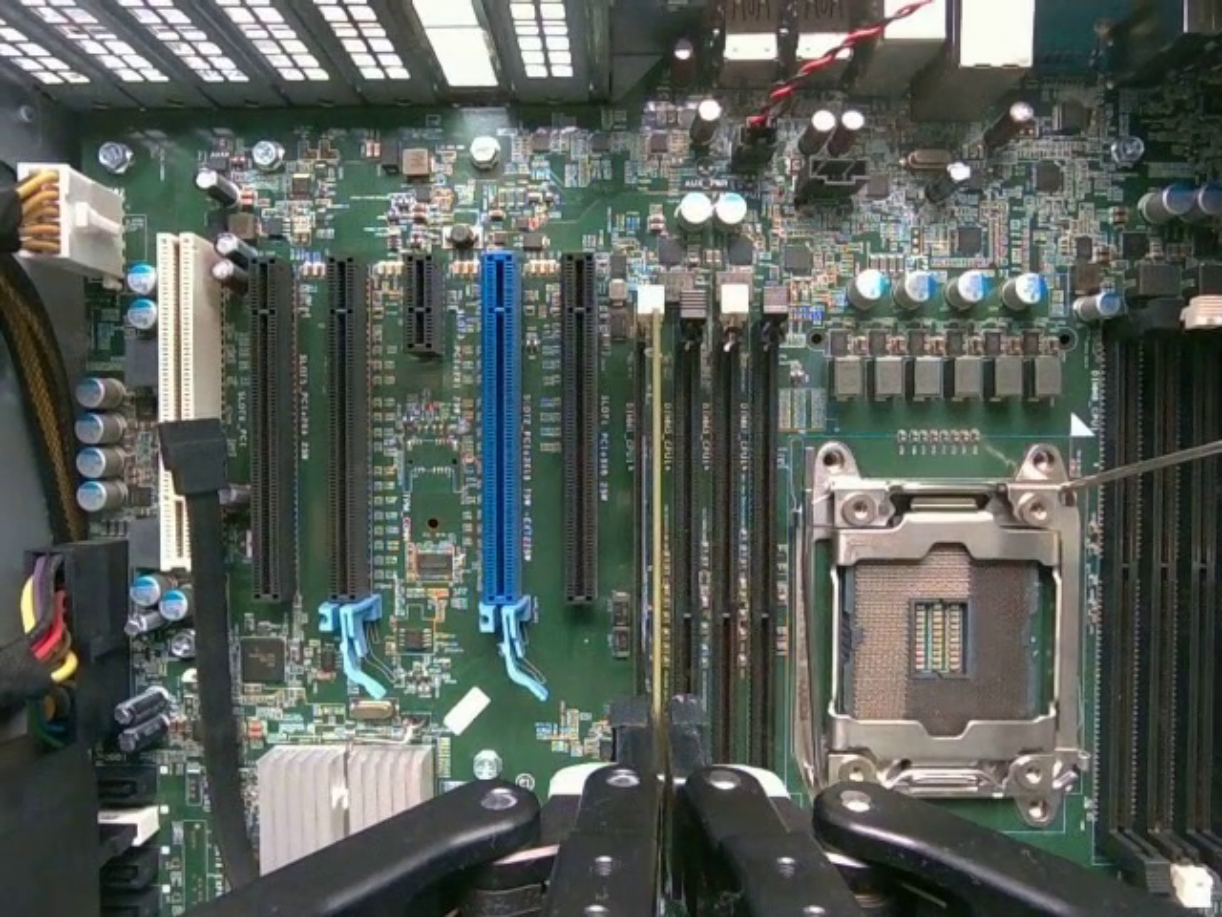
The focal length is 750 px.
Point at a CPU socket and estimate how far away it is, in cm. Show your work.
Location: (951, 577)
Endpoints: (941, 794), (944, 481)
Size in pixels = √((944 − 941)² + (794 − 481)²) = 313 px
Real size ≈ 8.4 cm
Depth = focal length × real size / size in pixels = 750 × 8.4 / 313 = 20.1 cm
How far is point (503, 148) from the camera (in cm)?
20.3
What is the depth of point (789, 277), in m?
0.20
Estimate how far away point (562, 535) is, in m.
0.20
